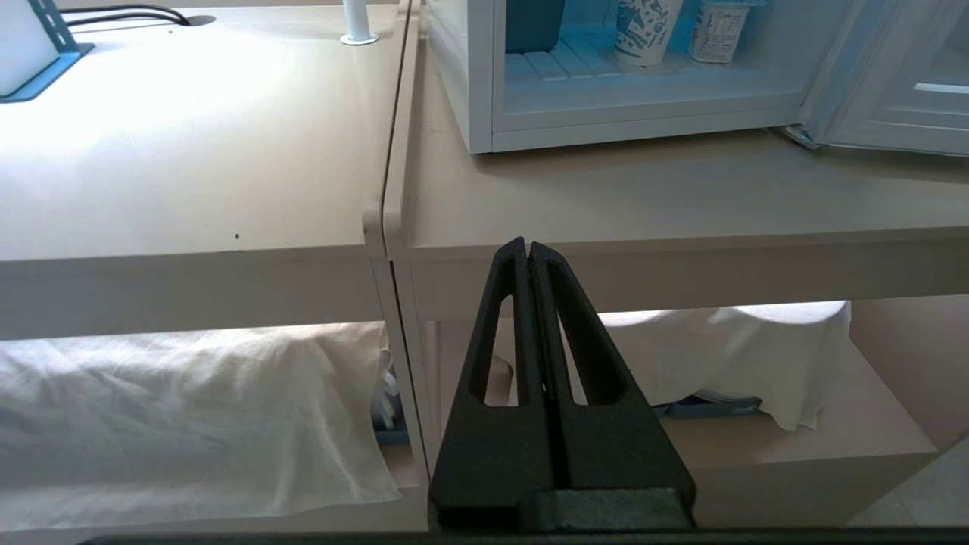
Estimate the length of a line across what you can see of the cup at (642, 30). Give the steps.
Real size ~ 5.4 cm
Opposite edges: (617, 29), (671, 33)
Size in pixels = sqrt((671 - 617)**2 + (33 - 29)**2) = 54 px
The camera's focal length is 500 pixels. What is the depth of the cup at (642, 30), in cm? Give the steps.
Depth = focal length * real size / size in pixels = 500 * 5.4 / 54 = 50.0 cm
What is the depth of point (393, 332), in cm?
48.4
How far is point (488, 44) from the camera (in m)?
0.402
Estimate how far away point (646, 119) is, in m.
0.482
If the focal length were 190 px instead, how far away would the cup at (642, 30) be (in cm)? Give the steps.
Depth = focal length * real size / size in pixels = 190 * 5.4 / 54 = 19.0 cm
